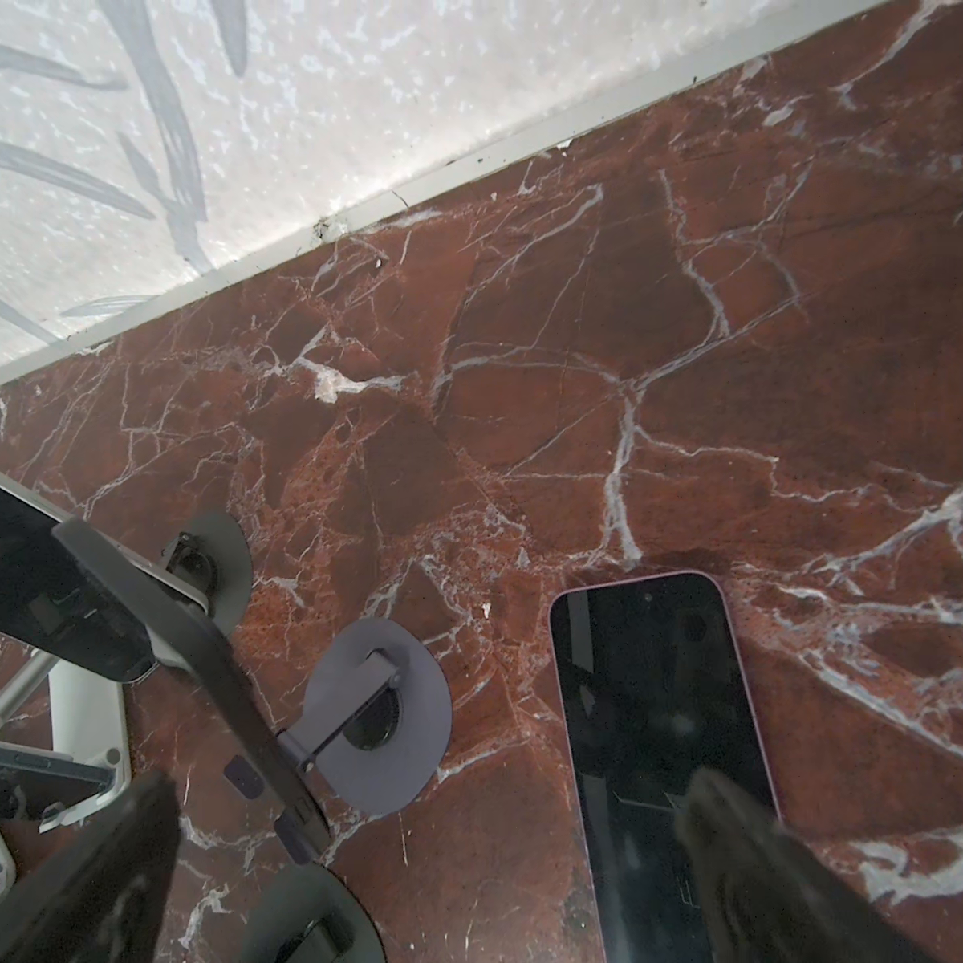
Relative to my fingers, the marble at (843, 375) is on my right.
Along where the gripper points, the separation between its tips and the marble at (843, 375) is 15.7 centimetres.
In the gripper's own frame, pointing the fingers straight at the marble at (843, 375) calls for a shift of 17.0 centimetres right and 2.7 centimetres up.
